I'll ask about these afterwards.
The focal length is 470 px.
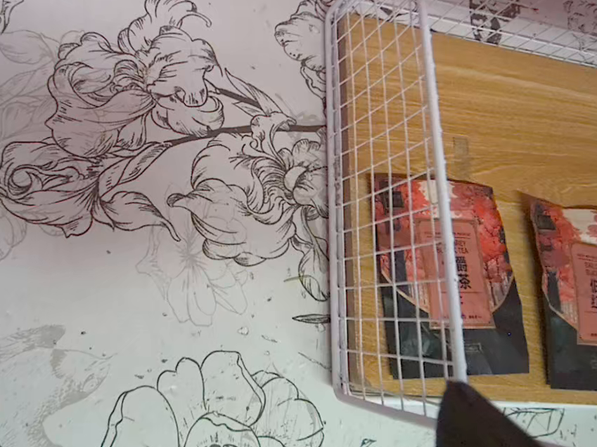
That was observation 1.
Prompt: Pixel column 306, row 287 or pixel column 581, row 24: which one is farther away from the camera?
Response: Pixel column 581, row 24

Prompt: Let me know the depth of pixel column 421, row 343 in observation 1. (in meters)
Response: 0.246 m

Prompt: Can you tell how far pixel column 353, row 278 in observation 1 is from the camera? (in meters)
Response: 0.248 m

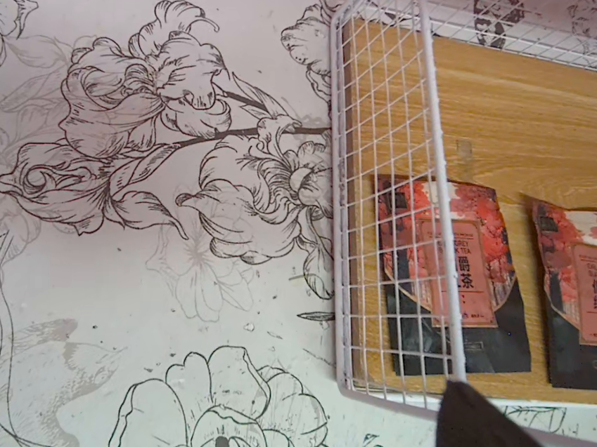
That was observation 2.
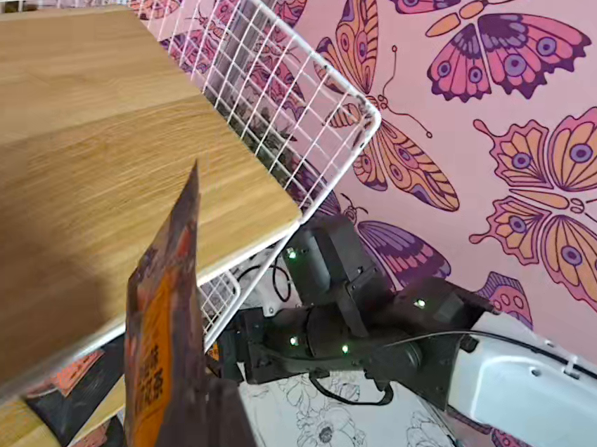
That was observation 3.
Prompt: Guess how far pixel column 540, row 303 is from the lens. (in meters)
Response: 0.675 m

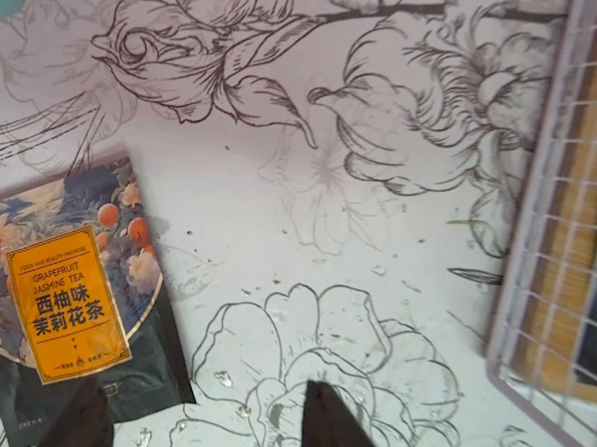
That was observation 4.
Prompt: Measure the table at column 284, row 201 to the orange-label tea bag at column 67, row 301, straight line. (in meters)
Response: 0.090 m

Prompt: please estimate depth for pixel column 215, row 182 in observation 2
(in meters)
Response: 0.243 m

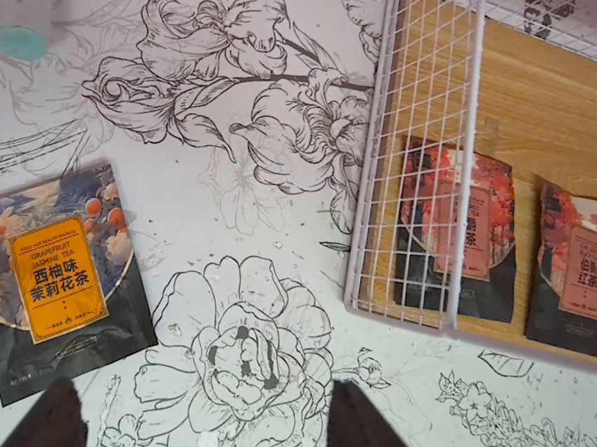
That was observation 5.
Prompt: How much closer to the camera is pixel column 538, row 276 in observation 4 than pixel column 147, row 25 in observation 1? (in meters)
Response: 0.042 m

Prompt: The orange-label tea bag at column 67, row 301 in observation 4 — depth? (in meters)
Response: 0.173 m

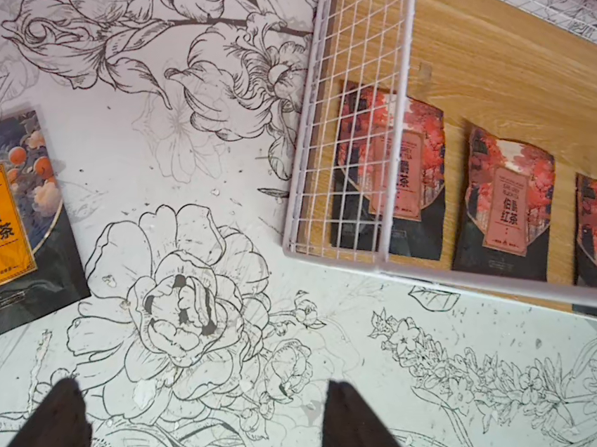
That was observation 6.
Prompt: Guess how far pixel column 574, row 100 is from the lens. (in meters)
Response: 0.381 m

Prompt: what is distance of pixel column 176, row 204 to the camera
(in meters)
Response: 0.249 m

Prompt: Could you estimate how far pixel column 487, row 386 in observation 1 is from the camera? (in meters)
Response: 0.265 m

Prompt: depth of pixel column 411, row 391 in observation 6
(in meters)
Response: 0.325 m

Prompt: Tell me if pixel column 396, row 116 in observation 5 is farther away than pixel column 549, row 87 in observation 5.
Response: Nope

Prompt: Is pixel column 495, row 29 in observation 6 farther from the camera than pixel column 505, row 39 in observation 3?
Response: Nope

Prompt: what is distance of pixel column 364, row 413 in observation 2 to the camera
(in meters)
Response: 0.256 m

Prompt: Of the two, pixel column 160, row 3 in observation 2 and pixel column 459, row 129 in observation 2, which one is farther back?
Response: Pixel column 459, row 129 in observation 2

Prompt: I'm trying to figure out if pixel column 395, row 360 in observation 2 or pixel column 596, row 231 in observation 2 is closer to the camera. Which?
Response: Pixel column 395, row 360 in observation 2

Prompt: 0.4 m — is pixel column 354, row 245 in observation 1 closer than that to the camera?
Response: Yep

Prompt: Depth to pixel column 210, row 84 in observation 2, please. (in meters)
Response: 0.251 m

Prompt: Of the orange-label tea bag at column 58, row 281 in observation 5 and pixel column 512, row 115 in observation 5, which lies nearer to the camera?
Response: The orange-label tea bag at column 58, row 281 in observation 5

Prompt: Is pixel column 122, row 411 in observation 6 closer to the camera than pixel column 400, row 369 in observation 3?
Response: Yep

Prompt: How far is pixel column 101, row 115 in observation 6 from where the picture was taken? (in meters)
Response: 0.228 m

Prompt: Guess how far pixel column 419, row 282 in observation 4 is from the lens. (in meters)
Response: 0.198 m

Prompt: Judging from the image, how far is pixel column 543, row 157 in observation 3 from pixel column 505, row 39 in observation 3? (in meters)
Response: 0.136 m

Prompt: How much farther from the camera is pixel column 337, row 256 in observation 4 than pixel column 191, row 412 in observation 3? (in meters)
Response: 0.105 m

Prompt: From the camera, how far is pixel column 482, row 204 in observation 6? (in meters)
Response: 0.330 m

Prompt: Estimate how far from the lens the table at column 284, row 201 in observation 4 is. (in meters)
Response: 0.185 m

